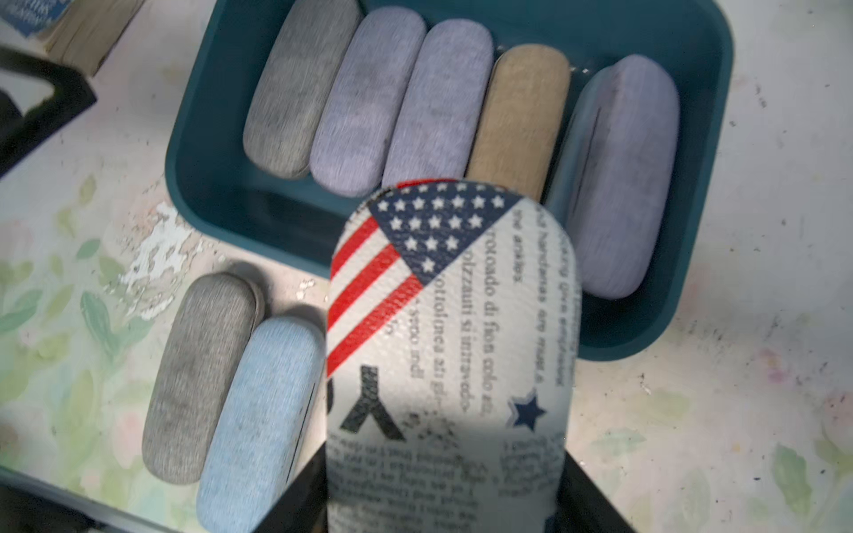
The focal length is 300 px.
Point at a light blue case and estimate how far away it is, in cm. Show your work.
Pixel: (256, 445)
Edge pixels: (221, 415), (301, 440)
Span in pixels = √((301 − 221)² + (440 − 415)²) = 84 px
Physical span ≈ 6.4 cm
Depth = focal length × physical span ÷ span in pixels = 300 × 6.4 ÷ 84 = 22.9 cm
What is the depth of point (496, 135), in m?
0.23
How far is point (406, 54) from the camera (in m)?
0.25
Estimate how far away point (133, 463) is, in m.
0.27
